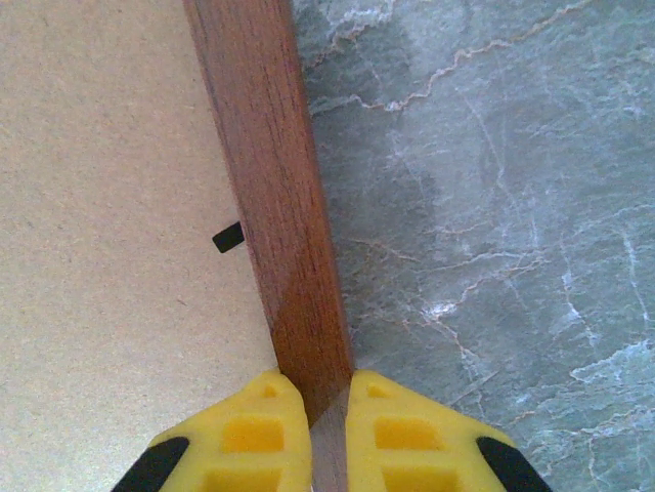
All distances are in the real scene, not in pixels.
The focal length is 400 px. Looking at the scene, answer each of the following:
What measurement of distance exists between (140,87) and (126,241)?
0.035 m

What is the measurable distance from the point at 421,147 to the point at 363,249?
2.6 centimetres

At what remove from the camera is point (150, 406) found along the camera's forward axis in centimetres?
10.9

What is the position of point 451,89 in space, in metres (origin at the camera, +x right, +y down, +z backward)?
(0.024, -0.030, -0.079)

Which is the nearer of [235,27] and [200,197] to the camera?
[235,27]

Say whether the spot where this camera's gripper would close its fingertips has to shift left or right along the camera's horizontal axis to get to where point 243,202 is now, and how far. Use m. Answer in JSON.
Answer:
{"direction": "left", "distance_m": 0.017}

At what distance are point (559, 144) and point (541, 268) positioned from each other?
0.094ft

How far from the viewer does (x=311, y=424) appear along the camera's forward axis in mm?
68

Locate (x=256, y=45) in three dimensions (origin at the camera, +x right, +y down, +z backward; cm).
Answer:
(-1.3, -3.3, -6.7)

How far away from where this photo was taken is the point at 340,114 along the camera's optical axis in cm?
8.1

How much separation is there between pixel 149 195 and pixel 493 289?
0.271 ft

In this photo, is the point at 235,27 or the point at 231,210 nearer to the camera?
the point at 235,27

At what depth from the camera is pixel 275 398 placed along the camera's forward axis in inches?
3.04

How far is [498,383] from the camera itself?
106mm

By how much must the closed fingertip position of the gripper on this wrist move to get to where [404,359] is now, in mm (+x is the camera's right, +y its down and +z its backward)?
(18, -5, -9)

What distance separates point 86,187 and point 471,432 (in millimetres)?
91

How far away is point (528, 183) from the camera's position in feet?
0.283

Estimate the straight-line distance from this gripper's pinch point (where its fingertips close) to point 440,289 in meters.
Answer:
0.035

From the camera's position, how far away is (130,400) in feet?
0.354

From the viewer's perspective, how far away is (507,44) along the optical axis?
7.6 centimetres

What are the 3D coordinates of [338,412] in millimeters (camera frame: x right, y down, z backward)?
(1, 39, -91)

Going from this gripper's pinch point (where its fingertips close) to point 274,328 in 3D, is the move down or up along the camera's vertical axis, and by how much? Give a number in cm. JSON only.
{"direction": "up", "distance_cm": 1.7}

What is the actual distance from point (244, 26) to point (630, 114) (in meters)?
0.078

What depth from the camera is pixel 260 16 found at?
0.066 m

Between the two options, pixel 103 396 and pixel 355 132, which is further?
pixel 103 396
